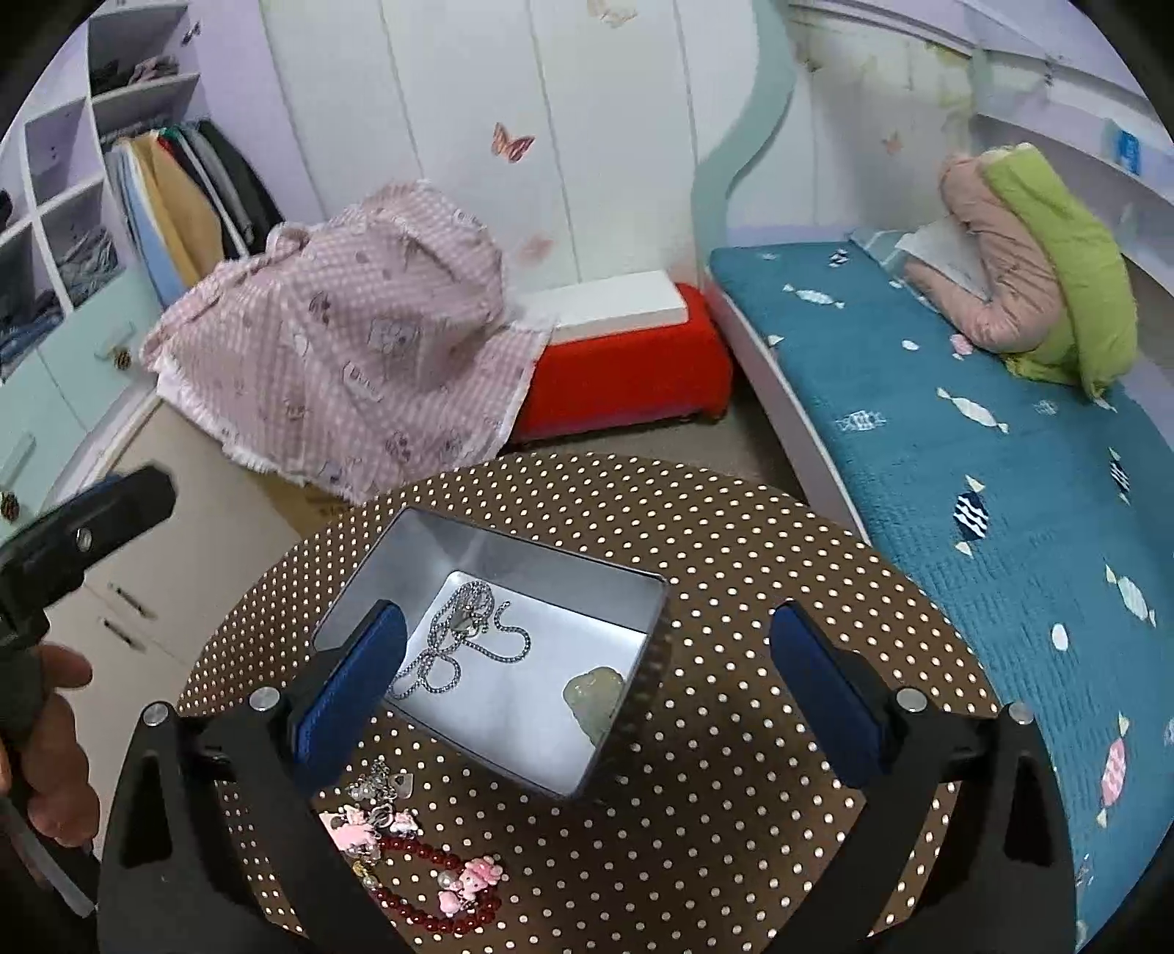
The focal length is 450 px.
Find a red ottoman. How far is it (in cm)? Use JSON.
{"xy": [625, 379], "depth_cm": 119.9}
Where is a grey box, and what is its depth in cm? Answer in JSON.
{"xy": [585, 610], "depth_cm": 22.7}
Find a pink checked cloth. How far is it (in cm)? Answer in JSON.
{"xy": [356, 359], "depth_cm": 73.3}
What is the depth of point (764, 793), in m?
0.155
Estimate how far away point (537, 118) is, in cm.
96.0
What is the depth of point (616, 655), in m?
0.215
